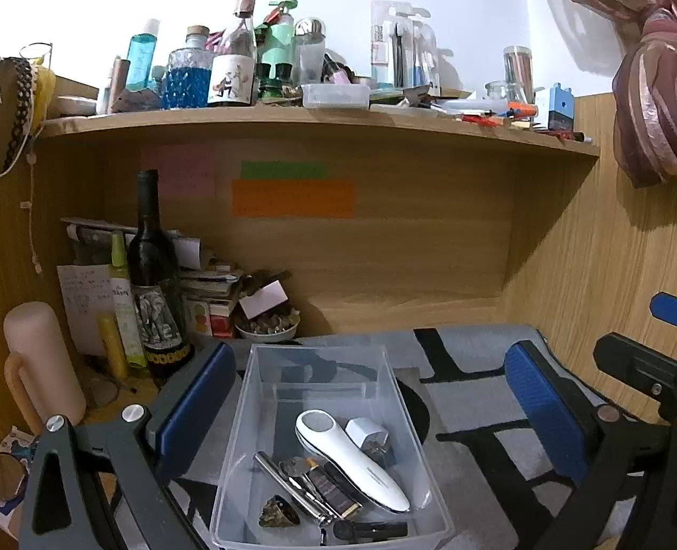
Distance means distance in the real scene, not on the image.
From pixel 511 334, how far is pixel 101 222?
68.0cm

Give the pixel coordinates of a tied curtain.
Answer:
(657,86)

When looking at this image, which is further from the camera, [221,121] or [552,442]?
[221,121]

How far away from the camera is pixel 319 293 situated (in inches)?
22.95

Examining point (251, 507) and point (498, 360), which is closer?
point (251, 507)

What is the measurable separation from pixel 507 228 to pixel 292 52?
0.505 m

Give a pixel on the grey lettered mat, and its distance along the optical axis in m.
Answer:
[478,418], 0.358 m

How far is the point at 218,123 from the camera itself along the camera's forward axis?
295mm

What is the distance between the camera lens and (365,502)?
253 mm

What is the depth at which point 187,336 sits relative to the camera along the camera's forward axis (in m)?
0.409

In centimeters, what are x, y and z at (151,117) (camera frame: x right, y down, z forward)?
(-19.9, -15.6, 27.0)

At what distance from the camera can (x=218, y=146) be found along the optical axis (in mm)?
482

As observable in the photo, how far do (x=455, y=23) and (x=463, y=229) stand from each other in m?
0.414

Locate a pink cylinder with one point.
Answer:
[41,365]

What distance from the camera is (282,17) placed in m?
0.369

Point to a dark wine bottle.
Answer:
[153,280]

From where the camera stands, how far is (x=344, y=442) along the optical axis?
293mm

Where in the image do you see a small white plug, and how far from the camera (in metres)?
(366, 433), 0.297 metres

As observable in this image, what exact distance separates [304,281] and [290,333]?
104 mm

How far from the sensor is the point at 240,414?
0.273m

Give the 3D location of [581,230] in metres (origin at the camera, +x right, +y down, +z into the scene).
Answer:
(0.362, -0.062, 0.388)

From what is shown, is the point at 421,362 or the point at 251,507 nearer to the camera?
the point at 251,507

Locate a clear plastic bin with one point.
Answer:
(318, 374)
